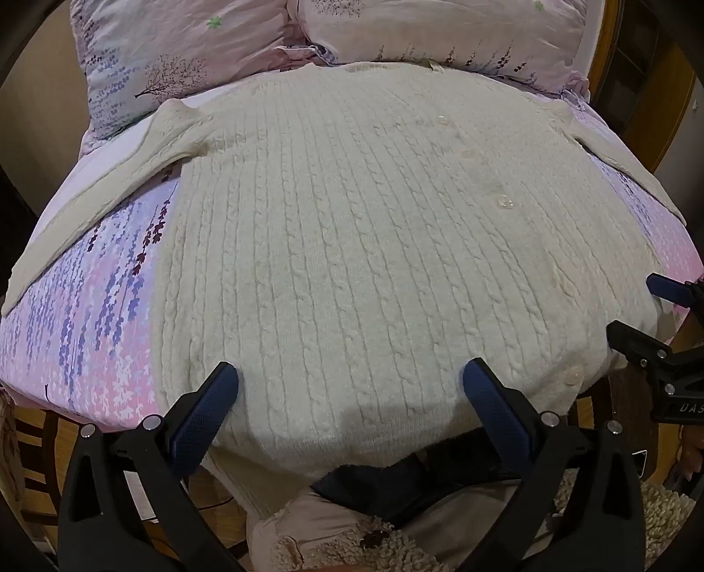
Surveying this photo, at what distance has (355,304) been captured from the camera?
0.119m

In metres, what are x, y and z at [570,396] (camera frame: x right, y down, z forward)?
(0.115, 0.057, 0.098)

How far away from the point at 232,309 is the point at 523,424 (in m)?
0.125

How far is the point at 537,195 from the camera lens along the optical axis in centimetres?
16.0

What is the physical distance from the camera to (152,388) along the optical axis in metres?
0.103

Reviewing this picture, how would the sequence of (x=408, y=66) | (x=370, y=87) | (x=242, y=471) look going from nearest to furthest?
(x=242, y=471)
(x=370, y=87)
(x=408, y=66)

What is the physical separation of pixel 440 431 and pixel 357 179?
14.5 centimetres

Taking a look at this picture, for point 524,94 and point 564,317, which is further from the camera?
point 524,94

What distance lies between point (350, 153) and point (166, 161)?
0.158 meters

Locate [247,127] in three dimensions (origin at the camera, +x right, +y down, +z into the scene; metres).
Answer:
(-0.097, -0.149, 0.208)

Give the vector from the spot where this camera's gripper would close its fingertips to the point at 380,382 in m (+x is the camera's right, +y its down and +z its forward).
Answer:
(0.012, 0.003, -0.028)

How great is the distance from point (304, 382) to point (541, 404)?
114 millimetres

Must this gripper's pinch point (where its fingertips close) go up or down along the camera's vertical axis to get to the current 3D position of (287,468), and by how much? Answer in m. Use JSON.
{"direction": "down", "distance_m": 0.041}

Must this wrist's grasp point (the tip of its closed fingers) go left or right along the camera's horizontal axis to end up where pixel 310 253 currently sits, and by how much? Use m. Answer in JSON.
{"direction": "left", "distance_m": 0.020}

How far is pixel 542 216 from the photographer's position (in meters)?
0.148

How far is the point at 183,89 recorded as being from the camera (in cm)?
28.6

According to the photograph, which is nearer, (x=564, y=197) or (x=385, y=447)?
(x=385, y=447)

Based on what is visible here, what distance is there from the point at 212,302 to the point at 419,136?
7.47 inches

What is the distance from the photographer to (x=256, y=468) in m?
0.093

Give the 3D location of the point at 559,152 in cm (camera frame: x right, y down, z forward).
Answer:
(22.8, -14.8, 20.3)

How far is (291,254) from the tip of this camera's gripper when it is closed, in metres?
0.059

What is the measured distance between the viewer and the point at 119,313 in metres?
0.124

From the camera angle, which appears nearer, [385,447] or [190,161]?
[385,447]

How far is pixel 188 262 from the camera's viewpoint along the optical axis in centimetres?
13.3

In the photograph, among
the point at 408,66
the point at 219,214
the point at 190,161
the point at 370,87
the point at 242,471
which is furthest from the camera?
the point at 408,66

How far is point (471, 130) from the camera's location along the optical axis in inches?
8.00

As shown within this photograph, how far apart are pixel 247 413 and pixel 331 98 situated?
28.5 cm
